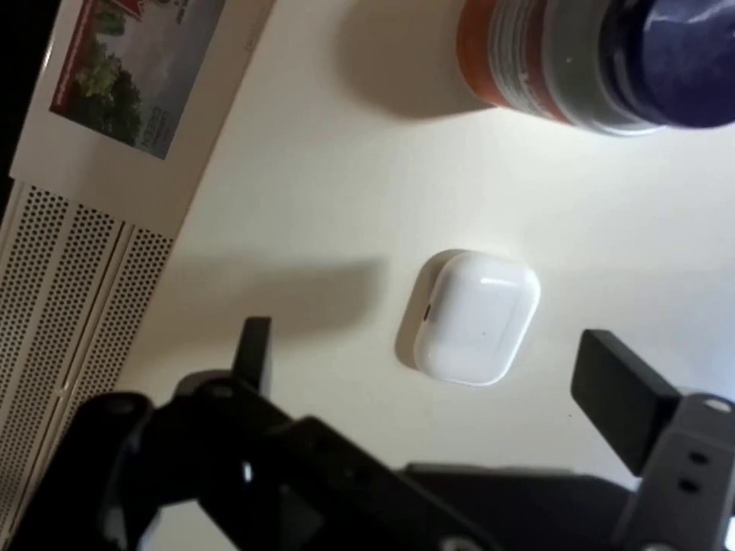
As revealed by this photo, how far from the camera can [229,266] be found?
8.89 inches

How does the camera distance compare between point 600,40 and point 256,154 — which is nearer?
point 600,40

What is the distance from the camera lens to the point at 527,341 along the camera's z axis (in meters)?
0.27

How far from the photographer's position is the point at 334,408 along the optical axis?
265 millimetres

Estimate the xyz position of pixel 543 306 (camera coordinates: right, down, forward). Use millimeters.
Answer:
(81, 14, 265)

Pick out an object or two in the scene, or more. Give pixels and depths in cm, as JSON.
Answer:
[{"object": "white windowsill", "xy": [312, 207], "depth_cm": 22.3}, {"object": "bottle", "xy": [526, 61], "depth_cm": 15.2}]

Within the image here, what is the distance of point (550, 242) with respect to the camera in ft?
0.83

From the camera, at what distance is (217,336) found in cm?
23.8

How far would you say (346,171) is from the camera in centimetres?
22.0

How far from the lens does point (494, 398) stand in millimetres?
282

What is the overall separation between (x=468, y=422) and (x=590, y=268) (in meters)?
0.09

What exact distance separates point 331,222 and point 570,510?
156 millimetres

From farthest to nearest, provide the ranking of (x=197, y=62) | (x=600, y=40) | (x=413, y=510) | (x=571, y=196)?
(x=197, y=62) → (x=571, y=196) → (x=600, y=40) → (x=413, y=510)

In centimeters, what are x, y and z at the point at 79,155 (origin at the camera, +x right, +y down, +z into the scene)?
(-18.9, -7.9, 35.7)

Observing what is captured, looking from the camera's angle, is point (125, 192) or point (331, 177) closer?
point (331, 177)

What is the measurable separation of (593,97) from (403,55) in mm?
90

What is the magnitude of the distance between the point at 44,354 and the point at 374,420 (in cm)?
28.1

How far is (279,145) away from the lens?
8.31 inches
